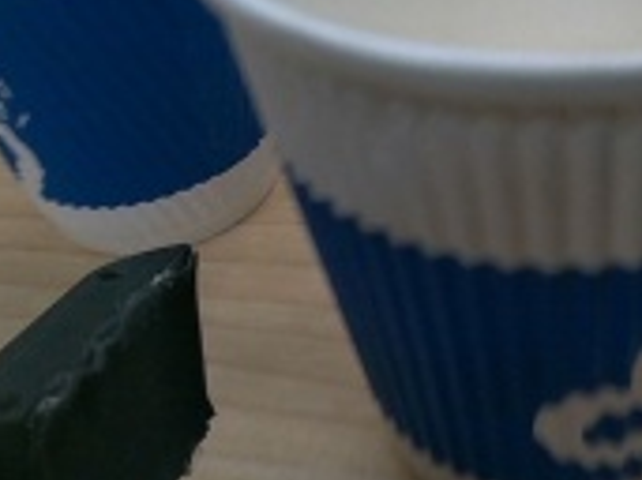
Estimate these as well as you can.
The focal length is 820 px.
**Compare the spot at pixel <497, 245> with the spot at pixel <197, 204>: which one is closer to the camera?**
The spot at pixel <497, 245>

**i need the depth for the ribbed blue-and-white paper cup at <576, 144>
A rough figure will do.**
64 mm

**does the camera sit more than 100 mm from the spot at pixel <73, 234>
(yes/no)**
Yes

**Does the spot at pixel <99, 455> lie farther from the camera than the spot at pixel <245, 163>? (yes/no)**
No

